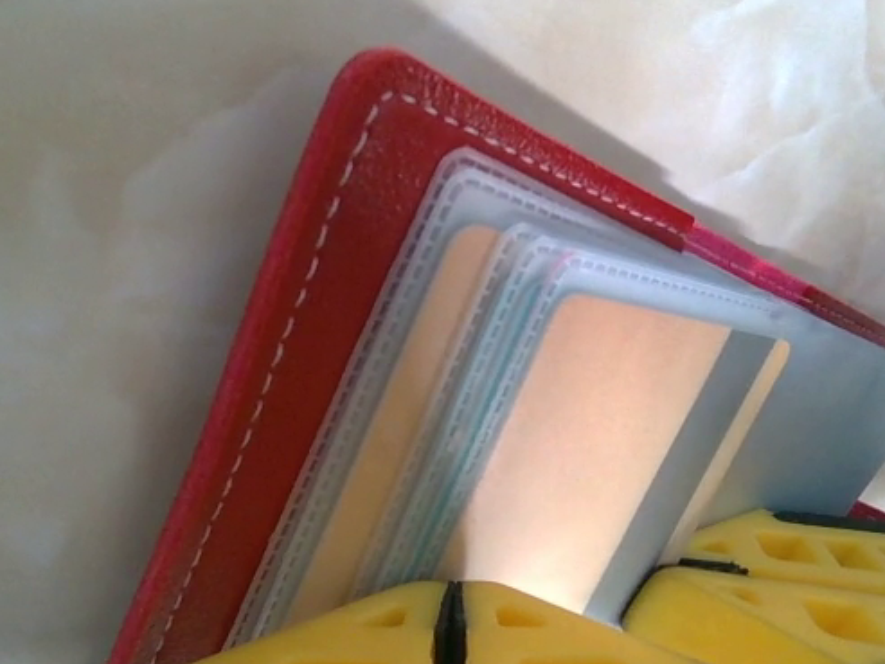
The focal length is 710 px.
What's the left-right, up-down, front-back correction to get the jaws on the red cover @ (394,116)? left 0.5cm, up 6.3cm, back 0.2cm
